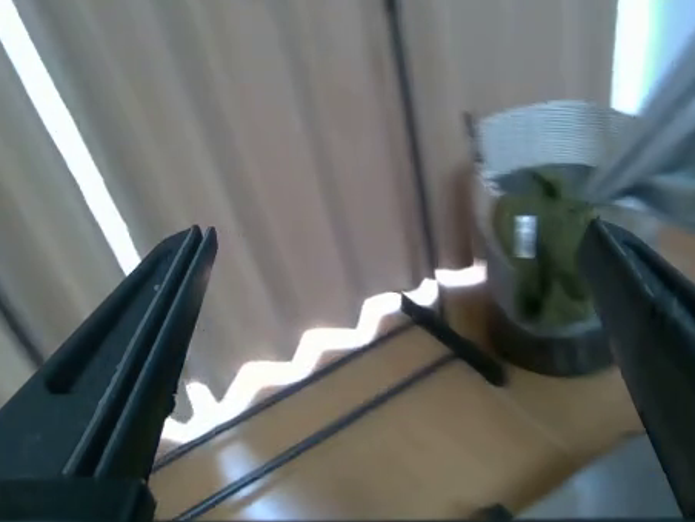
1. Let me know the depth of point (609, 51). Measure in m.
Approximately 1.362 m.
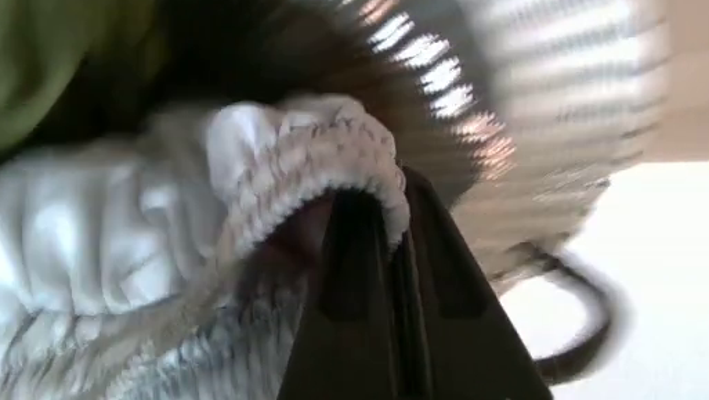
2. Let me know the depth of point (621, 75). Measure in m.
Approximately 0.408 m.
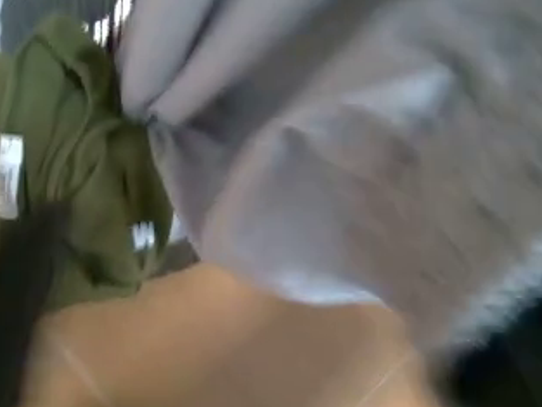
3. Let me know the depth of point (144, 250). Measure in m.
Approximately 0.456 m.
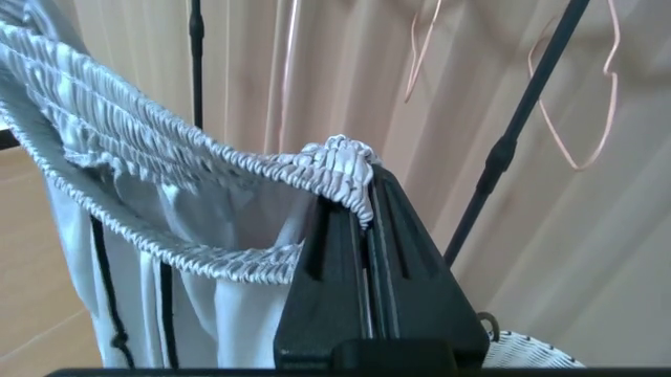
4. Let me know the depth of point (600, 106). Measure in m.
Approximately 0.568 m.
